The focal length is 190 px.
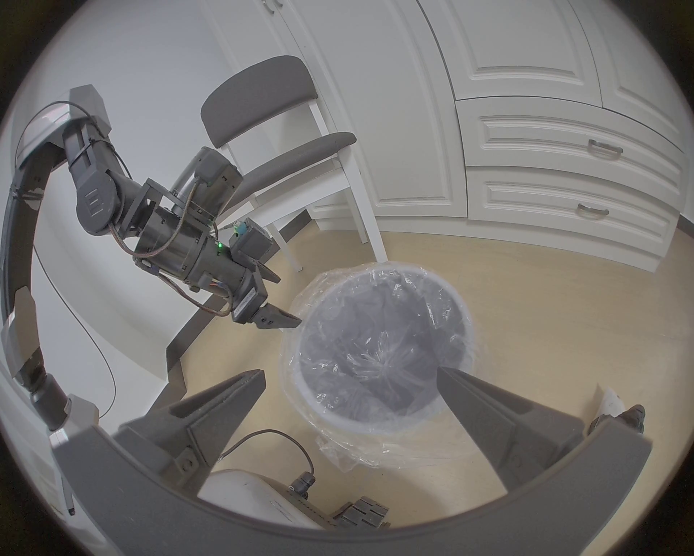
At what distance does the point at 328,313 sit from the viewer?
28.9 cm

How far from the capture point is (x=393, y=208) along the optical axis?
699 mm

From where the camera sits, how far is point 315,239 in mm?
1032

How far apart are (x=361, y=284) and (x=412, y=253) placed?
16.75 inches

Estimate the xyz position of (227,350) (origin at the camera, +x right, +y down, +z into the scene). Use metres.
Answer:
(-0.483, 0.292, 0.651)

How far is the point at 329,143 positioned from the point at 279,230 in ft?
3.107

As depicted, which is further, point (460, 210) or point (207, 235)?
point (460, 210)

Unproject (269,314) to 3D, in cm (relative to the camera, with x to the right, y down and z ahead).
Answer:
(-9.3, 4.3, 21.4)

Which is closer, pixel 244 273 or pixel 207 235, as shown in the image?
pixel 207 235

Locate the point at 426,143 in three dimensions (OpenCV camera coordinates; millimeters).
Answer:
(234, -394, 454)

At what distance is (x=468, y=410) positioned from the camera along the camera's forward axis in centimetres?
6.0

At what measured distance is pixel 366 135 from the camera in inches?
20.86

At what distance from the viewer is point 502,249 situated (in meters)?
0.506

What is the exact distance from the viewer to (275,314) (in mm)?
223

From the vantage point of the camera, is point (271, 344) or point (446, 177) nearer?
point (446, 177)

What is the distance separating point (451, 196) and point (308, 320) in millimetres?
575

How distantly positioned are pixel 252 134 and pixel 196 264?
1.003 metres

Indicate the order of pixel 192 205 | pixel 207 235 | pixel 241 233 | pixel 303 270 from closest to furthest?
pixel 192 205 < pixel 207 235 < pixel 241 233 < pixel 303 270

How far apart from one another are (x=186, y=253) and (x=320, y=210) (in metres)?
0.863

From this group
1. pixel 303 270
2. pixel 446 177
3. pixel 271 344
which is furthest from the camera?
pixel 303 270

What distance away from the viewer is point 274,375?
502 millimetres

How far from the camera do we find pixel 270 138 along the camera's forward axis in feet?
2.386

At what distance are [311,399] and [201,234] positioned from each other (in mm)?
211
